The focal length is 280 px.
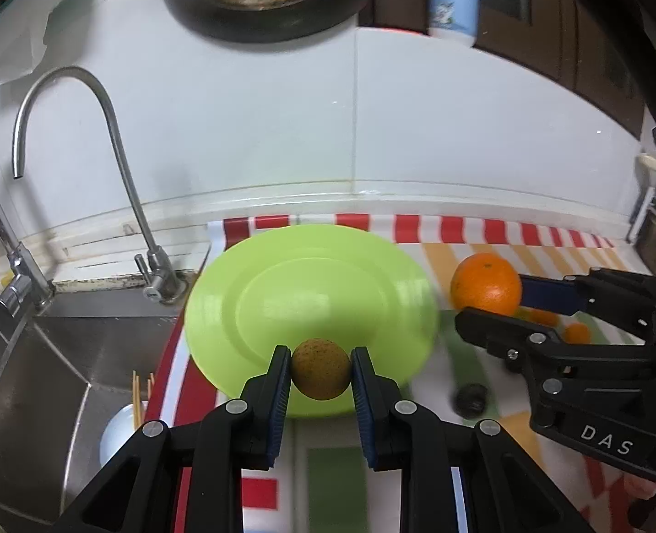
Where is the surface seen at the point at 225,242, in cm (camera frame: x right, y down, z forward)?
(-12.4, -3.0, 32.6)

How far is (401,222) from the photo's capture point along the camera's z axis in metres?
0.335

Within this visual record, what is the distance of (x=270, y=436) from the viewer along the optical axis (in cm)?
6.9

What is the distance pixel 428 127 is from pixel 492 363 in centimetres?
25.7

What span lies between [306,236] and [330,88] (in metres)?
0.165

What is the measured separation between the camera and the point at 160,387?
181 mm

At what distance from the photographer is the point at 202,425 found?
6.5 centimetres

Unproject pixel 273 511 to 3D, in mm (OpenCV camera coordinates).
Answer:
(-32, 146, 119)

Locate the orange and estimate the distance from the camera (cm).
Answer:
[486,286], 12.1 cm

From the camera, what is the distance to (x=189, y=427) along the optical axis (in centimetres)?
7.1

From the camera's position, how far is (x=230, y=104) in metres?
0.250

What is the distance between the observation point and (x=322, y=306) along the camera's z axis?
9.64 inches

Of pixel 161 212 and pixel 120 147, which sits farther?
pixel 161 212

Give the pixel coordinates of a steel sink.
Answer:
(63,339)

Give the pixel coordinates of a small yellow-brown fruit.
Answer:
(322, 369)

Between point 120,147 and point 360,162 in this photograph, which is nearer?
point 120,147

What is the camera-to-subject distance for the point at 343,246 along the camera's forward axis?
29.8cm

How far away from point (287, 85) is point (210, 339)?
25.4cm

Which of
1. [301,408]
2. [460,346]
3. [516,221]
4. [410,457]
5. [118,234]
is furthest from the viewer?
[516,221]

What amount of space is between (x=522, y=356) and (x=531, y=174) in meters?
0.367

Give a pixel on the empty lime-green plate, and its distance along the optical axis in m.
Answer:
[310, 288], 0.261 m
